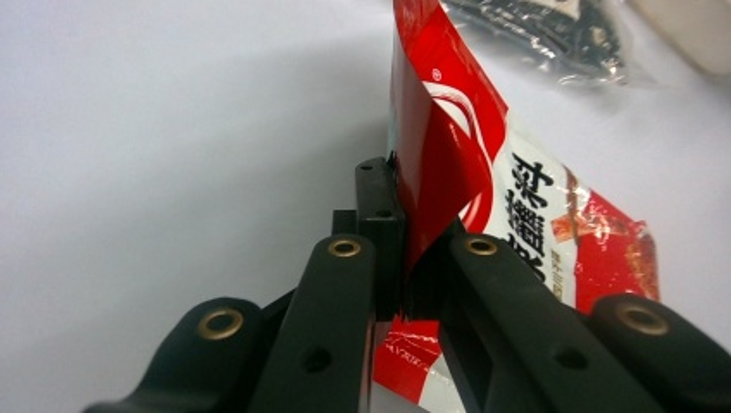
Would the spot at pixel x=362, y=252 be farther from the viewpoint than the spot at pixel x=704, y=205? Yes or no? no
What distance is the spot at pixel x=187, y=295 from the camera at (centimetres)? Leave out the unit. 12.7
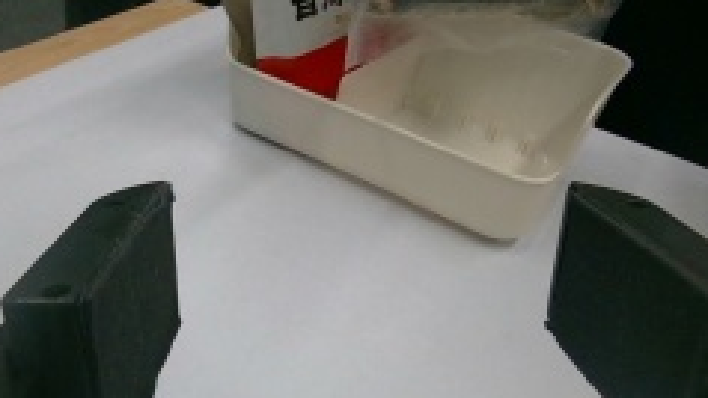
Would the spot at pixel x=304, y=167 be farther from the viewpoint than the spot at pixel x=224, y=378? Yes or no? yes
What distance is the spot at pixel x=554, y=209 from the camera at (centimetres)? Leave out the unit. 43.7
